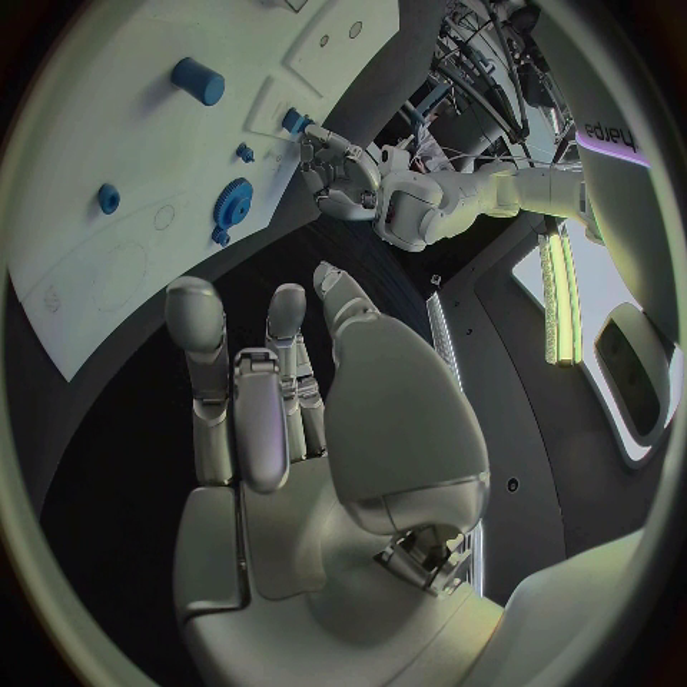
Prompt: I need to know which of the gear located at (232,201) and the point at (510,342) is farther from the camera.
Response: point at (510,342)

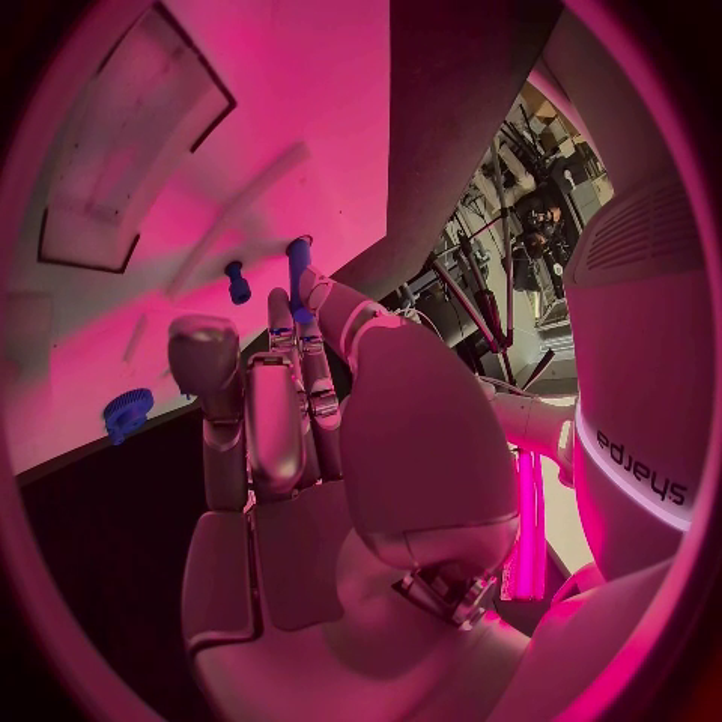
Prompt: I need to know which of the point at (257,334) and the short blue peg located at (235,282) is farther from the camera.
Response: point at (257,334)

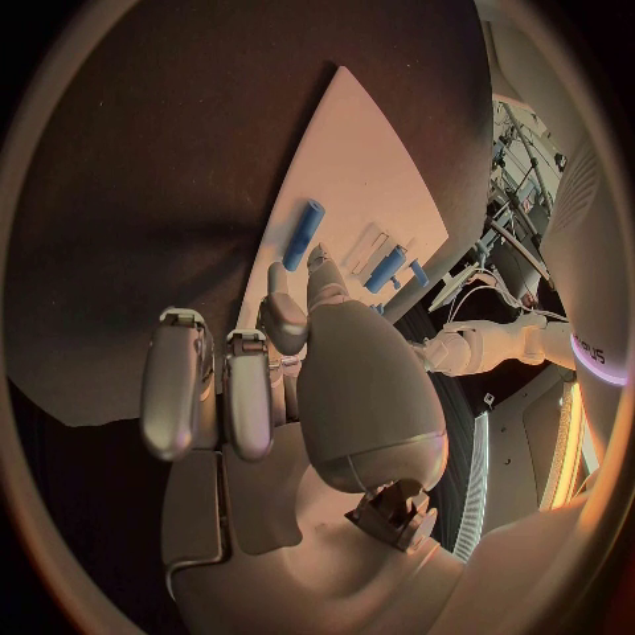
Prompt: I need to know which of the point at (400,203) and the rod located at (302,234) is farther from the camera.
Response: point at (400,203)

